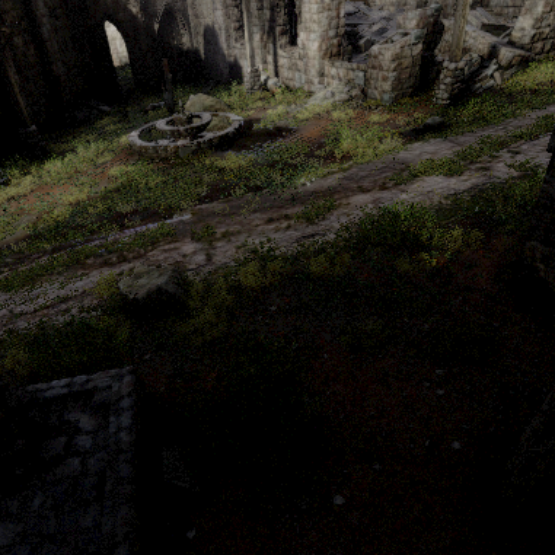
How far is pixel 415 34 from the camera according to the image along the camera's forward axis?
17577mm

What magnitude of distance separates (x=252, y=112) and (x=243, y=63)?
9.72 meters

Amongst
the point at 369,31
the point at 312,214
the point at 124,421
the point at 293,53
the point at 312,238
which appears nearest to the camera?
the point at 124,421

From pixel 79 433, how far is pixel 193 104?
58.5ft

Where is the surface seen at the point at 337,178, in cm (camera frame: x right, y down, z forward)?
(146, -249, 1269)

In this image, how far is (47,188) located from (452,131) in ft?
42.0

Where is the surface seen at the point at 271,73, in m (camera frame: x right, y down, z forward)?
(-0.49, -10.44, 25.77)

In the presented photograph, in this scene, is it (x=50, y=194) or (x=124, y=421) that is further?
(x=50, y=194)

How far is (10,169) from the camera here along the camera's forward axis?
16771 millimetres

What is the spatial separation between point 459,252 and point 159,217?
722cm

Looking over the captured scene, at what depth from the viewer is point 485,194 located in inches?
444

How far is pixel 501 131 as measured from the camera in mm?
14508

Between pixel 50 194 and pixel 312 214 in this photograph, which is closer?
pixel 312 214

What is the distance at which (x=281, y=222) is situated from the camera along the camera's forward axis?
1124 centimetres

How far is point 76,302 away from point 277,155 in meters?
8.51

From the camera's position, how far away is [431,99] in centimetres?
1822

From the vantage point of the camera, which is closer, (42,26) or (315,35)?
(315,35)

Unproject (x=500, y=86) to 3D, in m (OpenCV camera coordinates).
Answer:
(7.84, -6.68, 18.59)

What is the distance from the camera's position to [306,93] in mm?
22167

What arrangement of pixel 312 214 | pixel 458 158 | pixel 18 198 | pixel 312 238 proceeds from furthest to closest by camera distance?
pixel 18 198 > pixel 458 158 > pixel 312 214 > pixel 312 238

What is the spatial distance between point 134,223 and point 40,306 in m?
3.81

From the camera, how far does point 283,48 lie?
24518 millimetres

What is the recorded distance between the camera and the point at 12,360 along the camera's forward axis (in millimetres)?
7708
